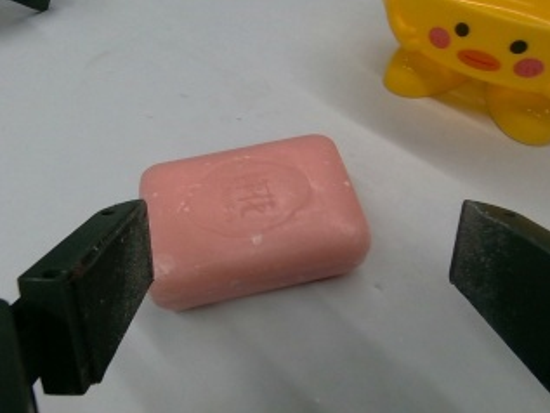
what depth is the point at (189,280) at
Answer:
0.120 metres.
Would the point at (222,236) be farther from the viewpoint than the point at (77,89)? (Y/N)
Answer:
N.
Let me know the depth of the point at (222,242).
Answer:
0.122 metres.
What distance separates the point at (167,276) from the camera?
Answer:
0.119 metres.
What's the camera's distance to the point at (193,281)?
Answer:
0.120 metres.
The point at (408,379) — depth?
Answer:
0.123 metres.
